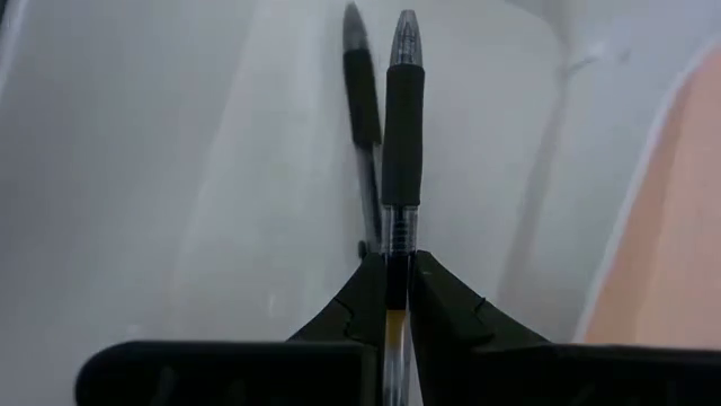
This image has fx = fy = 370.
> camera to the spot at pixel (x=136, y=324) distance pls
14.8 centimeters.
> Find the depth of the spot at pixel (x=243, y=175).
14.5 centimeters.
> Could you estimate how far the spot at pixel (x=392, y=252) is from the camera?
9.1 centimeters.
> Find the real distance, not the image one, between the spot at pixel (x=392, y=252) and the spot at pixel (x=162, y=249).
10.4 centimeters.
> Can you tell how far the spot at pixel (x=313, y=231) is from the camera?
14.7 centimeters.
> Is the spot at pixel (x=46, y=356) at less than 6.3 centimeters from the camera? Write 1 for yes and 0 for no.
0
